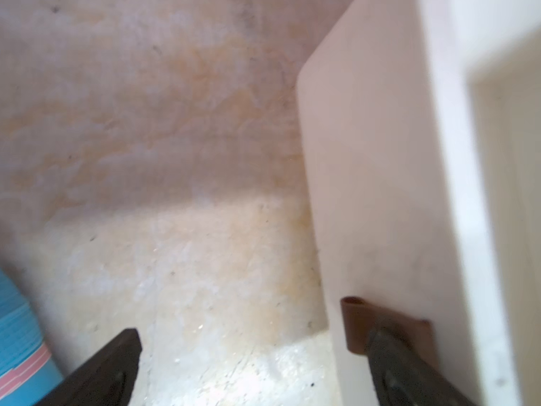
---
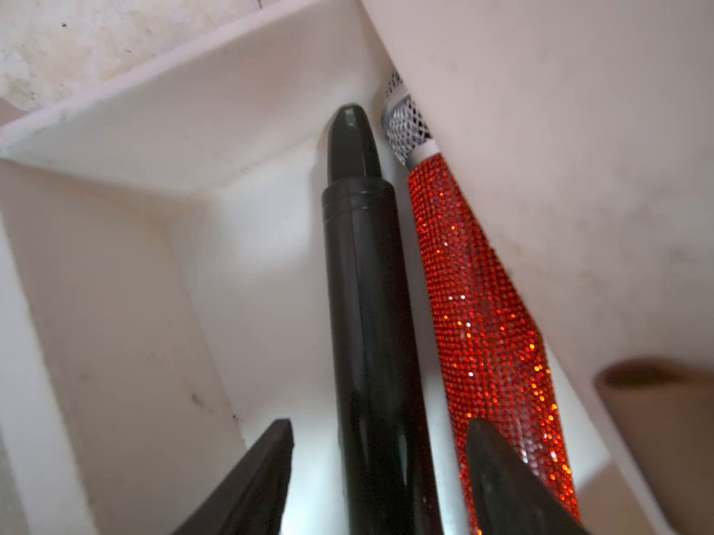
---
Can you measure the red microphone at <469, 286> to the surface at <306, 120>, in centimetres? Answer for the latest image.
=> 9.5 centimeters
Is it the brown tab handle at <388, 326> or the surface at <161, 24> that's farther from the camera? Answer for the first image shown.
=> the surface at <161, 24>
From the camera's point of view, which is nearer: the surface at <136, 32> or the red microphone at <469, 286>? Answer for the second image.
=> the red microphone at <469, 286>
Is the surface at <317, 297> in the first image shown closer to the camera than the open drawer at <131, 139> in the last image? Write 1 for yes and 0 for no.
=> 0
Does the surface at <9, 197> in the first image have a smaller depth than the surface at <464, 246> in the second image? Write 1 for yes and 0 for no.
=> 0
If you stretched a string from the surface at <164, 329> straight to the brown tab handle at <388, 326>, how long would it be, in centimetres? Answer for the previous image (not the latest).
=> 15.0 centimeters
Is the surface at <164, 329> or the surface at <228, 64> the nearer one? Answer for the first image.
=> the surface at <164, 329>
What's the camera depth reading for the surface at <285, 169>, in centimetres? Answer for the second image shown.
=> 15.1 centimeters
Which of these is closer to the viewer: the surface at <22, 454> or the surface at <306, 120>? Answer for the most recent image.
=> the surface at <22, 454>
